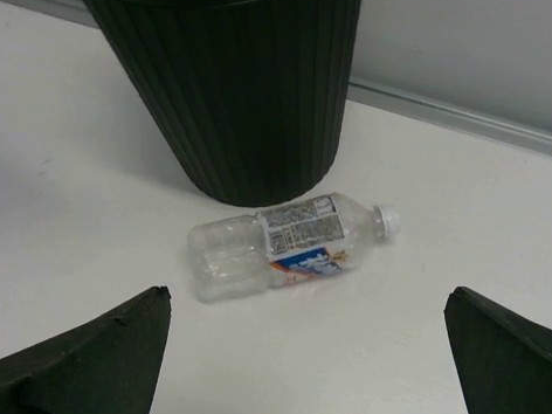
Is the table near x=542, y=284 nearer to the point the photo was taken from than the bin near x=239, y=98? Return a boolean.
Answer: False
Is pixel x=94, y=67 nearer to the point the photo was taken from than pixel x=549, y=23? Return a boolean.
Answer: False
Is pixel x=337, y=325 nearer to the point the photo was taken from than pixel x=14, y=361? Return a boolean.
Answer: False
